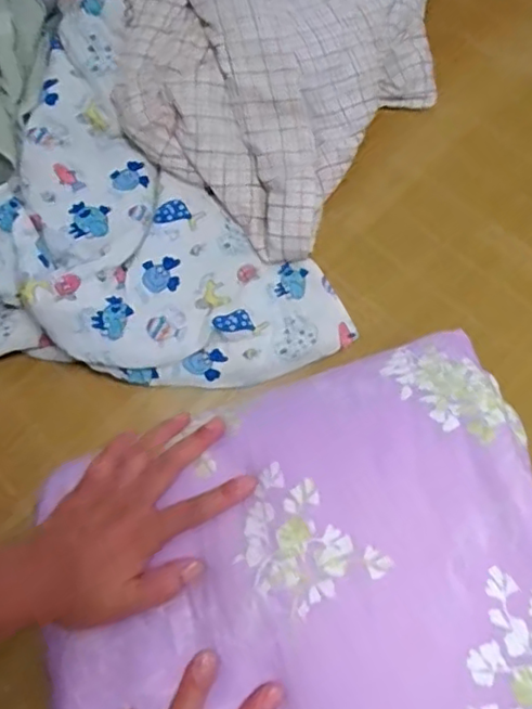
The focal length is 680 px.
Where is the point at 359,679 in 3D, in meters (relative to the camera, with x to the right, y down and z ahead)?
(0.059, 0.201, 0.430)

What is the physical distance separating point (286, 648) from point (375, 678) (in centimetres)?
5.8

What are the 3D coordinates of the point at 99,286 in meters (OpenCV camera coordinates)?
(-0.145, -0.060, 0.611)

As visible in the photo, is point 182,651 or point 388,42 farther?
point 388,42

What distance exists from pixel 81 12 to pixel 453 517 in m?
0.588

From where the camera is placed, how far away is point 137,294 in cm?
62.7

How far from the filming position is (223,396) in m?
0.634

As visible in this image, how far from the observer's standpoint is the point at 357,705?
0.428 metres

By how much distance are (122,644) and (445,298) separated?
0.416 metres

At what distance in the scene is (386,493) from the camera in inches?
18.04

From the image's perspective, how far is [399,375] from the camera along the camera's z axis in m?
0.508

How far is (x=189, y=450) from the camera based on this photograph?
51.7cm

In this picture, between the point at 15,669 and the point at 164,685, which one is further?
the point at 15,669

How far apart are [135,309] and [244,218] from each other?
141 millimetres

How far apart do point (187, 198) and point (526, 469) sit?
0.405m

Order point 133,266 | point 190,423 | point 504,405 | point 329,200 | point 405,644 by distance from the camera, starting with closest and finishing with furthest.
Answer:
point 405,644 → point 504,405 → point 190,423 → point 133,266 → point 329,200

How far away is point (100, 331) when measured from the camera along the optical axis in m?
0.607

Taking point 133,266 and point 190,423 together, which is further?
point 133,266

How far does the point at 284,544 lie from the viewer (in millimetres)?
458

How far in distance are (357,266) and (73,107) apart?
32.3 centimetres

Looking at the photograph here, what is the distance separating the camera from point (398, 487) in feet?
1.503

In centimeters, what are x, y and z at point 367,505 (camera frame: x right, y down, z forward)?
(6.9, 10.1, 45.6)

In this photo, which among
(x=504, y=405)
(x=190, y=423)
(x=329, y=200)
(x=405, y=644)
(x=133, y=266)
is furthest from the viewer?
(x=329, y=200)
